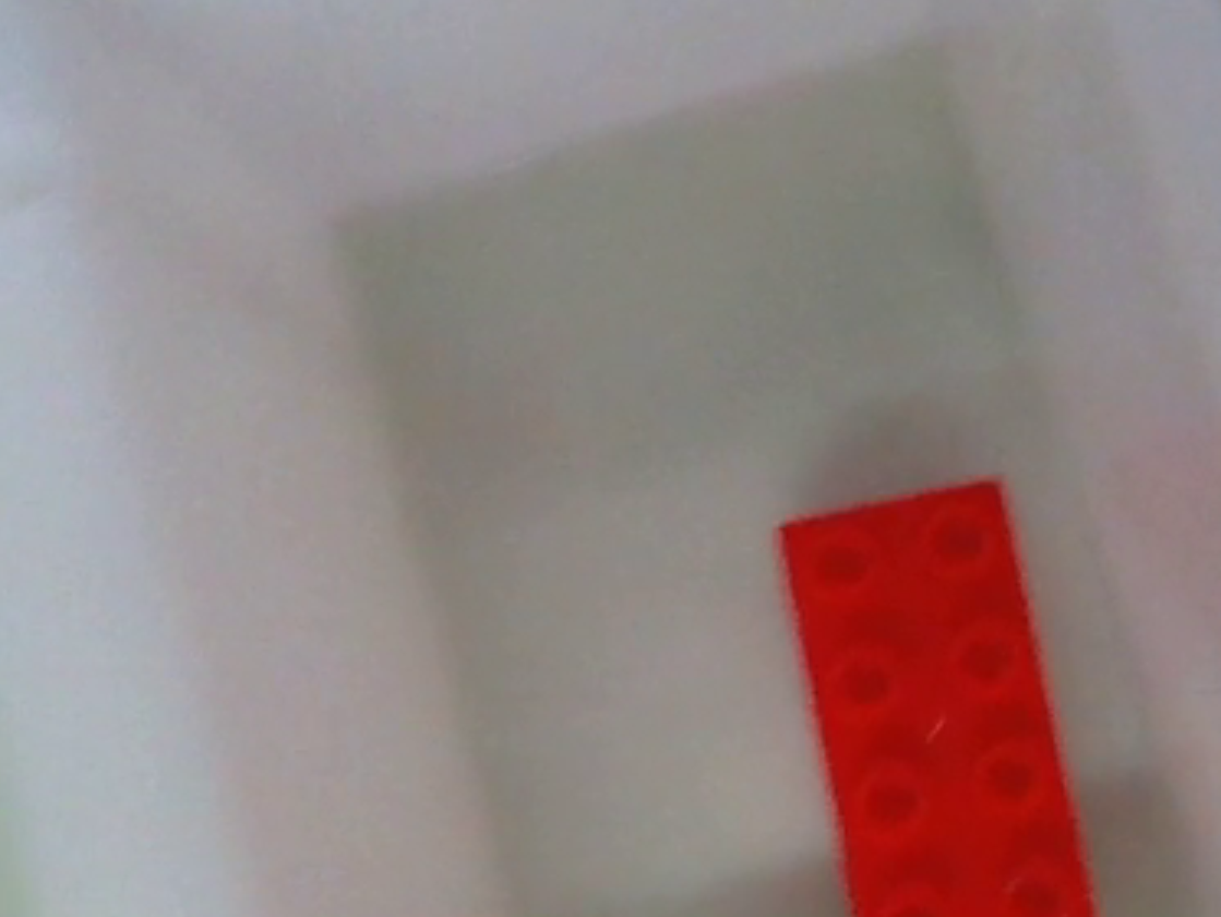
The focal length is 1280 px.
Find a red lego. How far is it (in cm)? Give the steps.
Pixel: (934, 731)
Edges: (820, 755), (1051, 709)
Size in pixels = sqrt((1051 - 820)^2 + (755 - 709)^2) = 236 px
Physical size ≈ 3.1 cm
Distance = focal length * physical size / size in pixels = 1280 * 3.1 / 236 = 16.8 cm
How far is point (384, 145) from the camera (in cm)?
17.8
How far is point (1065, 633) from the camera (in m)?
0.19
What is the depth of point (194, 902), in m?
0.12
